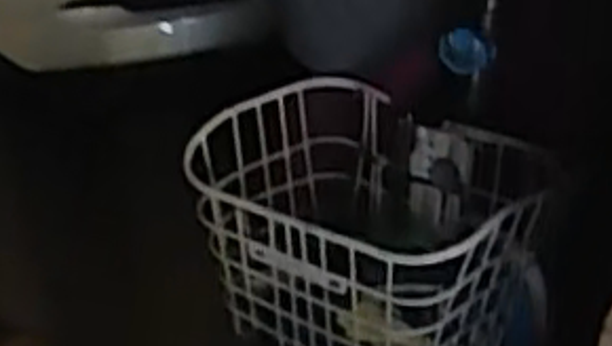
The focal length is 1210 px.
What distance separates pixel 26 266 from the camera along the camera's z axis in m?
2.395

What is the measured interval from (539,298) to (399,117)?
255mm

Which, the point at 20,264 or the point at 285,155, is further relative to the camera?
the point at 20,264

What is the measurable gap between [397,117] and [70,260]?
121.2 centimetres

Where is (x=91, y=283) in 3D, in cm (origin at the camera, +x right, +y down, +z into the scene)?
(-41.8, 21.6, 237.9)

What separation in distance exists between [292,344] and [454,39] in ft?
1.157

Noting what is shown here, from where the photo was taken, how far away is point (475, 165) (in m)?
1.277

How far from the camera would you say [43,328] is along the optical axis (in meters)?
2.426

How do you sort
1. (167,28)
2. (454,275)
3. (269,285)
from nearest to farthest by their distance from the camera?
(454,275) < (269,285) < (167,28)

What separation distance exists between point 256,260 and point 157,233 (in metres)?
1.136

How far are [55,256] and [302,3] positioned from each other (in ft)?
4.060

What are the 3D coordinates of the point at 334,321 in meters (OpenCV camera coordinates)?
(0.027, 0.142, 1.162)

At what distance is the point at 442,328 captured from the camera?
1.135m

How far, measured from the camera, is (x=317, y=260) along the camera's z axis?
1138 mm

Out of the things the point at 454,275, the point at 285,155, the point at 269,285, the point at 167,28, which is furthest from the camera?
the point at 167,28

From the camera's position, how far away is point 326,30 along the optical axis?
4.255ft

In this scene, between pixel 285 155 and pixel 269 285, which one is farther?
pixel 285 155

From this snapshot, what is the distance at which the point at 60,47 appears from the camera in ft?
6.888

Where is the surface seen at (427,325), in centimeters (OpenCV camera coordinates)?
(11.2, 14.1, 112.2)

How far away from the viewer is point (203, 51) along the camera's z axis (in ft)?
6.823

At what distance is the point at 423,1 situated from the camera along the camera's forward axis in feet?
4.112

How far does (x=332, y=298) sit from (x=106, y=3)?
3.535 feet
